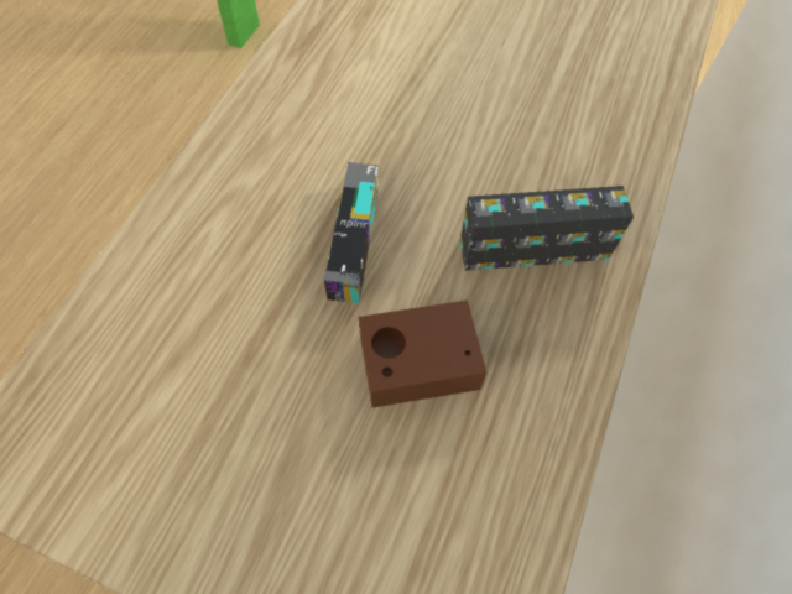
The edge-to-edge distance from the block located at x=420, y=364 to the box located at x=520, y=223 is 7 centimetres.
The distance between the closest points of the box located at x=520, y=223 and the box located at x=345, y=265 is 12 centimetres.
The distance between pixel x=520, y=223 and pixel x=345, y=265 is 21 centimetres.
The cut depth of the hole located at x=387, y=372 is 1 centimetre.
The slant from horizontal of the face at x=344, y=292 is 90 deg.
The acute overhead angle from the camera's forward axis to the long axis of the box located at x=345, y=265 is 5 deg.
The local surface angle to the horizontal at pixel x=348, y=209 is 0 deg.
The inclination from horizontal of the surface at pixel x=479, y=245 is 90 deg.
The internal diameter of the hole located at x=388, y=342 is 4 centimetres.
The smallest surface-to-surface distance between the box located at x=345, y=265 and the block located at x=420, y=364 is 4 centimetres.
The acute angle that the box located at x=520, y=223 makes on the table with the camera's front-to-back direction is 83 deg.
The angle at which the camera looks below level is 61 deg.
